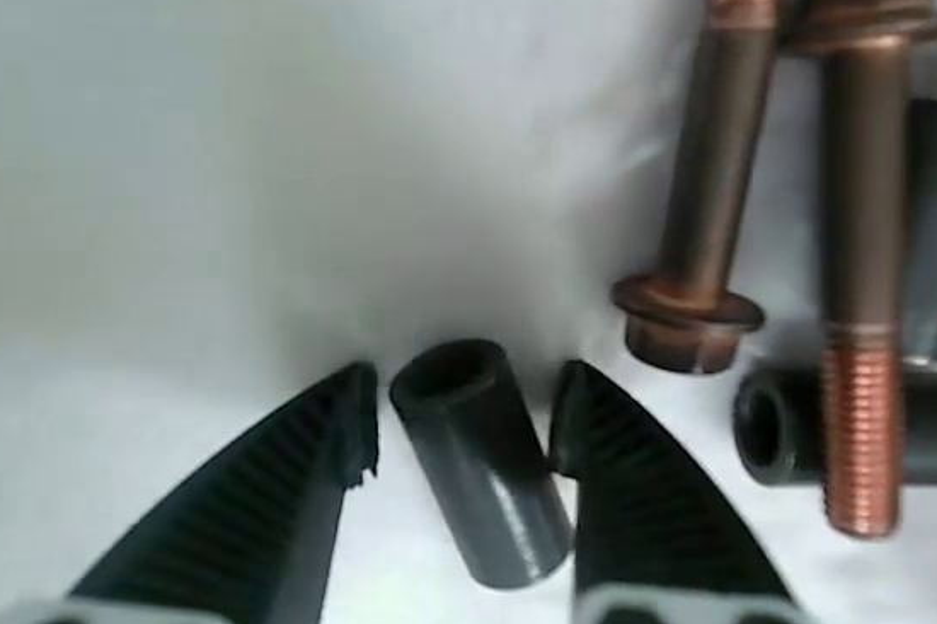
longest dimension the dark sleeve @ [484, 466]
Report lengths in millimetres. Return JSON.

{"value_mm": 42}

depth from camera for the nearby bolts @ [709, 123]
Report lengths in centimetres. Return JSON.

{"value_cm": 11}

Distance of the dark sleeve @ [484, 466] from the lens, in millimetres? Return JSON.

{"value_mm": 122}

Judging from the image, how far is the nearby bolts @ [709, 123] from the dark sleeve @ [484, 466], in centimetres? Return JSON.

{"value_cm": 6}

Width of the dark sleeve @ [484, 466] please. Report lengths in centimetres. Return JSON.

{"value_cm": 2}

